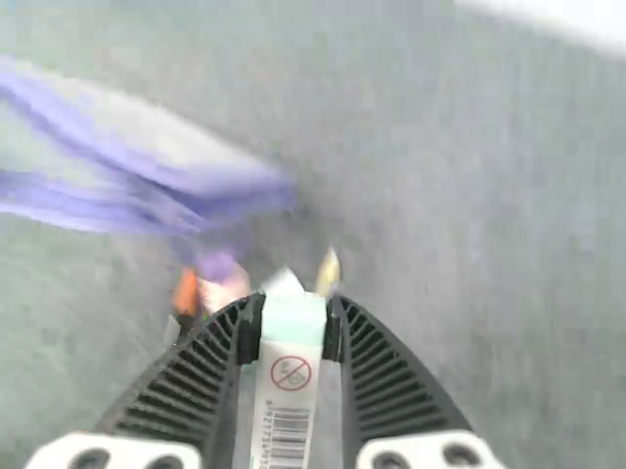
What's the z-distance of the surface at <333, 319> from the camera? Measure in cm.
approx. 12.0 cm
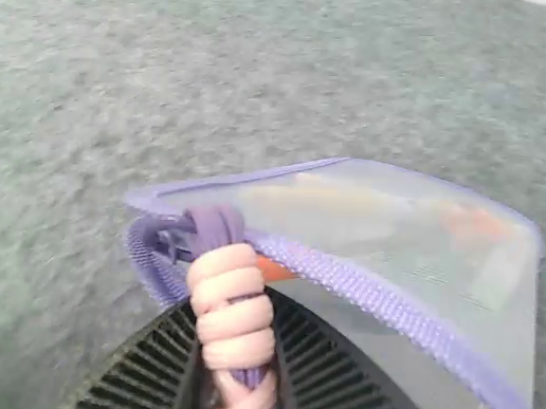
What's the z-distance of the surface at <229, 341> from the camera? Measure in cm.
approx. 10.2 cm
